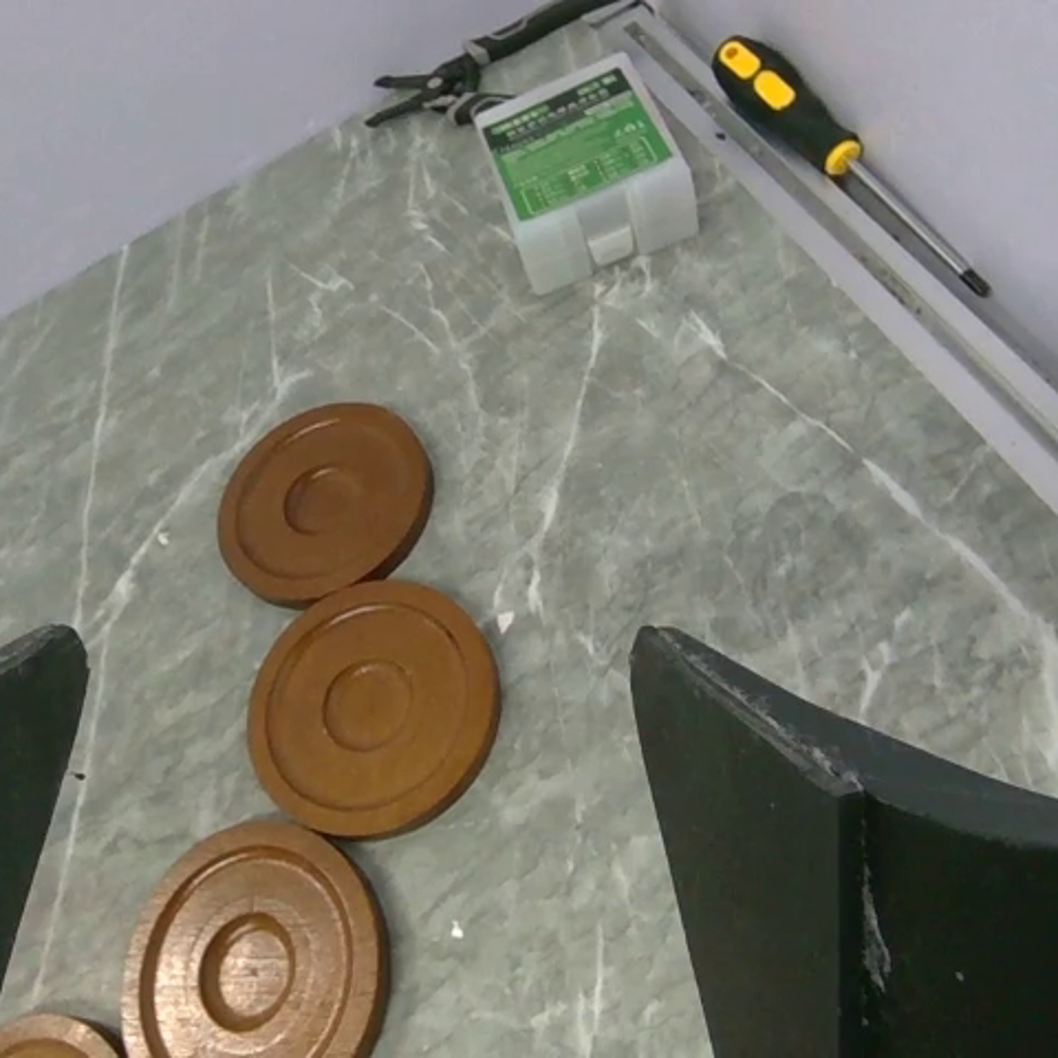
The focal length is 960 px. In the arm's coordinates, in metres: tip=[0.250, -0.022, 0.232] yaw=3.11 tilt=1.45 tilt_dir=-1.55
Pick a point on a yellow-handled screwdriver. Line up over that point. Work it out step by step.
Yellow-handled screwdriver: pixel (818, 135)
Where the gripper would land: (629, 912)
Gap right in the image ≈ 0.139 m
Gap up in the image ≈ 0.344 m
Image right, in the arm's axes = (cos(yaw), sin(yaw)) = (cos(3.11), sin(3.11)) = (-1.000, 0.032)
Image up, in the arm's axes = (-sin(yaw), cos(yaw)) = (-0.032, -1.000)
Move = gap right · image right + gap up · image up = 0.139 · (-1.000, 0.032) + 0.344 · (-0.032, -1.000) = (-0.150, -0.340) m
New position = tip + move = (0.250, -0.022) + (-0.150, -0.340) = (0.100, -0.362) m
Length of the move = √((-0.150)² + (-0.340)²) = 0.372 m
Already lined up (within 0.02 m)? 0.372 ≥ 0.02, so no
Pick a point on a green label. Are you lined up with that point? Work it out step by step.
Green label: pixel (591, 164)
Where the gripper would land: (629, 912)
Gap right in the image ≈ 0.034 m (measured in the arm's xy plane; from this camera angle, the point appears left of the landing spot)
Gap up in the image ≈ 0.327 m
Image right, in the arm's axes = (cos(yaw), sin(yaw)) = (cos(3.11), sin(3.11)) = (-1.000, 0.032)
Image up, in the arm's axes = (-sin(yaw), cos(yaw)) = (-0.032, -1.000)
Move = gap right · image right + gap up · image up = 0.034 · (-1.000, 0.032) + 0.327 · (-0.032, -1.000) = (-0.044, -0.326) m
New position = tip + move = (0.250, -0.022) + (-0.044, -0.326) = (0.206, -0.348) m
Length of the move = √((-0.044)² + (-0.326)²) = 0.329 m
Lined up (within 0.02 m)? 0.329 ≥ 0.02, so no
